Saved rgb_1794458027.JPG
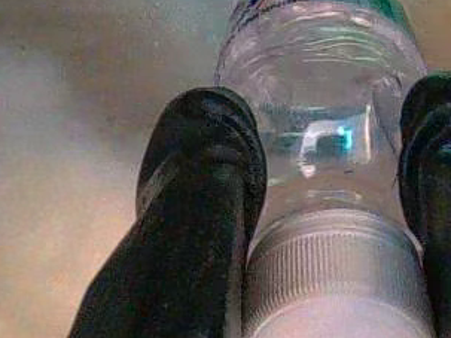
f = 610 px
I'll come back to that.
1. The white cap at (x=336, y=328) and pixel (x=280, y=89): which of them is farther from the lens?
pixel (x=280, y=89)
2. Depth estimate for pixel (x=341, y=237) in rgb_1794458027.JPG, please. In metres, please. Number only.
0.081
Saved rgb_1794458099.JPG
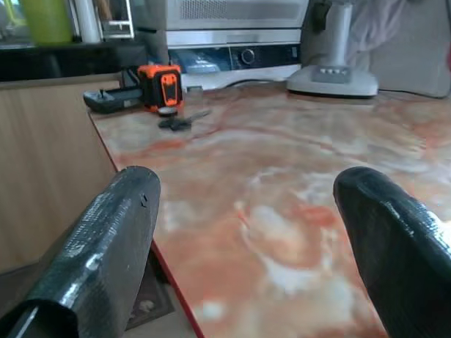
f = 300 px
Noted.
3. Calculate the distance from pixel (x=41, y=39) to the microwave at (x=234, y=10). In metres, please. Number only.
0.606
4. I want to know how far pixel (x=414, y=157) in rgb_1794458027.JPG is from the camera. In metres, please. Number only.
0.088
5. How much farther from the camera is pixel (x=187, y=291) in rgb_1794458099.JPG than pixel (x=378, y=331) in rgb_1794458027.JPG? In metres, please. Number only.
0.117
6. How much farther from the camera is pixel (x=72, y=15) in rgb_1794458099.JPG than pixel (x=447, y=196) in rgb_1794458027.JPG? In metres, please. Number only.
0.855
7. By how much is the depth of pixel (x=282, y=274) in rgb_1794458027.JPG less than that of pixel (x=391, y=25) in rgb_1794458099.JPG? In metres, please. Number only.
0.721
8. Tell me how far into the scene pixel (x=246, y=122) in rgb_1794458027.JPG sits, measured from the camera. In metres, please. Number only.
0.093
